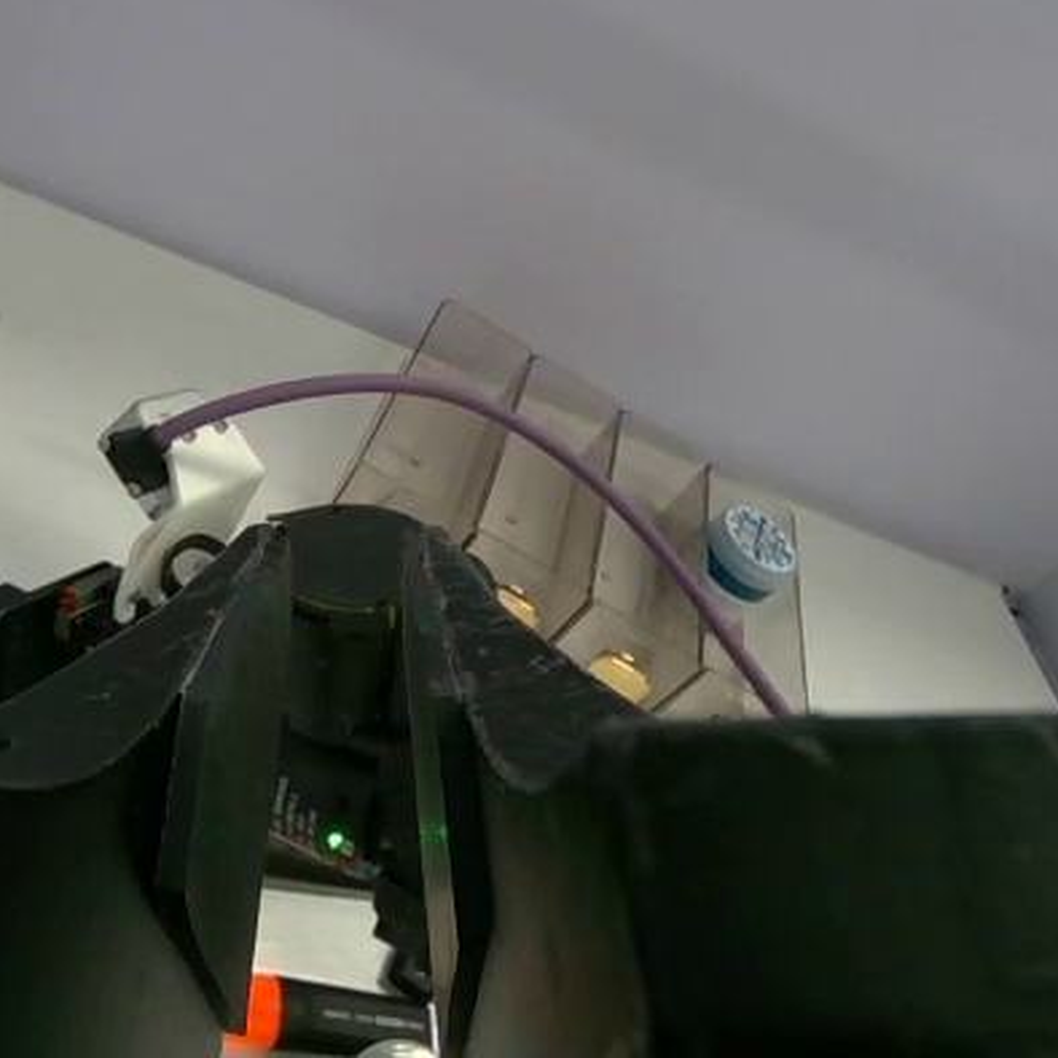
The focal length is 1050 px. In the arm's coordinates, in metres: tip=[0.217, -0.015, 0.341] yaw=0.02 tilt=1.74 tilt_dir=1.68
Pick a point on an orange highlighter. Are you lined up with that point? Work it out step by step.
Orange highlighter: at (296, 1016)
Where the gripper would land, going straight down: below the image
Gap right in the image ≈ 0.121 m
Gap up in the image ≈ 0.065 m
Image right, in the arm's axes = (cos(yaw), sin(yaw)) = (cos(0.02), sin(0.02)) = (1.000, 0.020)
Image up, in the arm's axes = (-sin(yaw), cos(yaw)) = (-0.020, 1.000)
Move = gap right · image right + gap up · image up = 0.121 · (1.000, 0.020) + 0.065 · (-0.020, 1.000) = (0.120, 0.067) m
Goal = tip + move = (0.217, -0.015) + (0.120, 0.067) = (0.337, 0.052) m
Distance to move = √(0.120² + 0.067²) = 0.137 m
Lined up (within 0.02 m)? 0.137 ≥ 0.02, so no
